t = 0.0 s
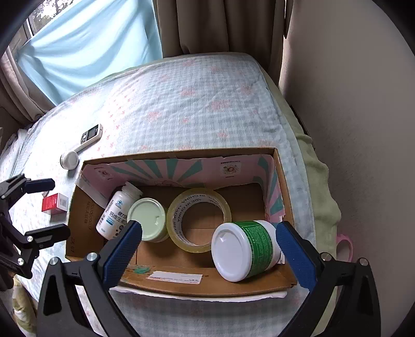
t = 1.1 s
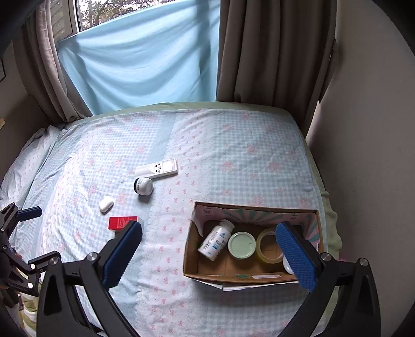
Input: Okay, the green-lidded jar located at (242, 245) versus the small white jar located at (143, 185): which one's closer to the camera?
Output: green-lidded jar
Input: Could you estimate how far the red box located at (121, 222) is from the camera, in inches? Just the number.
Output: 15.7
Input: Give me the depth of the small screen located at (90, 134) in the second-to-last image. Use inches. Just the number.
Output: 14.3
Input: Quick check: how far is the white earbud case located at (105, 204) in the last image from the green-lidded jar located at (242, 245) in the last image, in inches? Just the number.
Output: 17.5
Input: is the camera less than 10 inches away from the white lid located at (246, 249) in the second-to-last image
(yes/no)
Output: yes
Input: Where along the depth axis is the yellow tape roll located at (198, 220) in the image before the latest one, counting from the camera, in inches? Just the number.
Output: 9.9
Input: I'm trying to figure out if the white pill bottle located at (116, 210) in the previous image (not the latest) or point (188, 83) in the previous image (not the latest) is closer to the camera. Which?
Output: white pill bottle located at (116, 210) in the previous image (not the latest)
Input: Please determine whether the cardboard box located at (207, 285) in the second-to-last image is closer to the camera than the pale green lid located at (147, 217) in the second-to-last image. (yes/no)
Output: yes
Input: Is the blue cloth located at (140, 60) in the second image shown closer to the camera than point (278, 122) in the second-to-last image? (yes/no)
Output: no
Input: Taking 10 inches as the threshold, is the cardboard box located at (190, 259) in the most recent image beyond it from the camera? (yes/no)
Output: yes
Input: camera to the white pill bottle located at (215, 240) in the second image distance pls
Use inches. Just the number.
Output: 13.9
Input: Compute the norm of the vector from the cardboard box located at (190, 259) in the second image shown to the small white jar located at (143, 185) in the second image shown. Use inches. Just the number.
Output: 10.3
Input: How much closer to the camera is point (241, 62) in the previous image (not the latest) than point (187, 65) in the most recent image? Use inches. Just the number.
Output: 13.0
